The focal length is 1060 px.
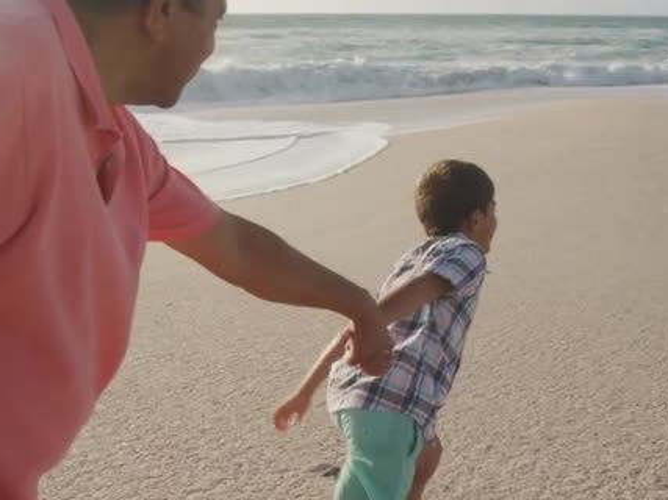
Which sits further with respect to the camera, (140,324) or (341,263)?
(341,263)

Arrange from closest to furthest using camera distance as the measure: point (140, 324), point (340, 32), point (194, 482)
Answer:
1. point (194, 482)
2. point (140, 324)
3. point (340, 32)

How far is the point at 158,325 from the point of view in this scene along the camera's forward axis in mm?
4391

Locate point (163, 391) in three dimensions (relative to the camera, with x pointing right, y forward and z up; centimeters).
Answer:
(-58, 364, -48)

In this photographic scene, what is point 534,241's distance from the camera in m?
5.89

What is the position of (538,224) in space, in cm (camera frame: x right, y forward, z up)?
(122, 633, 15)

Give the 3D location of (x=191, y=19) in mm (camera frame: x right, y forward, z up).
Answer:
(-181, 1352, 293)

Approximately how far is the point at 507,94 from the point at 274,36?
2410 centimetres

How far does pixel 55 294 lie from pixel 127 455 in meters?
2.07

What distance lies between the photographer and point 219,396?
3.60 metres

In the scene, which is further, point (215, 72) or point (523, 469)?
point (215, 72)

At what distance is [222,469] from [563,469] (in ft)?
3.20

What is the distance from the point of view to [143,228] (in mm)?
1384

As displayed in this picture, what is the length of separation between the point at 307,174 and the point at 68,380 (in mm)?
7550

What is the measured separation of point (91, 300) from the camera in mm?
1224

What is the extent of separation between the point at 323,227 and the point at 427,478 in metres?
3.81

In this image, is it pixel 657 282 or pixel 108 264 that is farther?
pixel 657 282

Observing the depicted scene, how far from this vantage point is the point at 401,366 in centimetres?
251

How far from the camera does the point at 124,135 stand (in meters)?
1.44

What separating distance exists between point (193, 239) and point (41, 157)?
2.33 feet

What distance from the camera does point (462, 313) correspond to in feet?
8.55

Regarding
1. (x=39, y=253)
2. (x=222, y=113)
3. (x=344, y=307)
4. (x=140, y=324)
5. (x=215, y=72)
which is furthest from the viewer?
(x=215, y=72)

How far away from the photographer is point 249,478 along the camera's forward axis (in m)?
3.00
